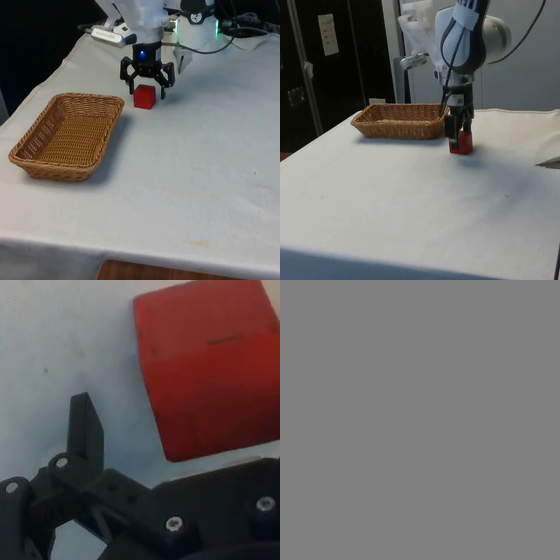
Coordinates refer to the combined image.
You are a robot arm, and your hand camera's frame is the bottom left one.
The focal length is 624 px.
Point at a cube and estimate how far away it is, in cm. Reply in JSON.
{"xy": [213, 360], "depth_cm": 21.1}
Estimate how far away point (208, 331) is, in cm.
21.6
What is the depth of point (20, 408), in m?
0.282
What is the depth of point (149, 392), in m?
0.218
